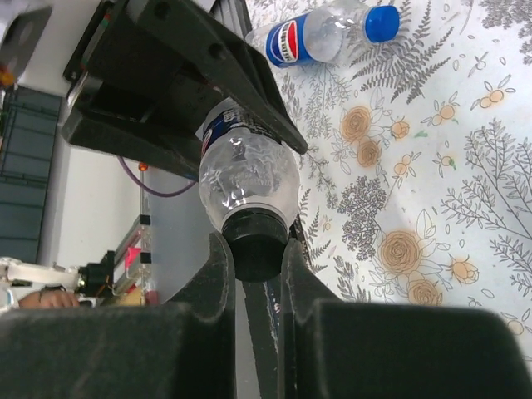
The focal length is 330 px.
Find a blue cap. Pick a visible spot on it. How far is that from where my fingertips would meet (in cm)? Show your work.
Where the fingertips would meet: pixel (263, 245), depth ~ 14.9 cm
Blue cap: pixel (382, 21), depth ~ 29.5 cm
Forward = object depth - fingertip depth = 29.5 - 14.9 = 14.6 cm
Right of the fingertips ~ 10.8 cm
Down from the fingertips ~ -18.5 cm
Total distance = sqrt(forward**2 + right**2 + down**2) = sqrt(14.6**2 + 10.8**2 + (-18.5)**2) = 25.9 cm
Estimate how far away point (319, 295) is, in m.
0.083
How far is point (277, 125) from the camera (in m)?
0.193
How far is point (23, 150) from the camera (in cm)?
239.9
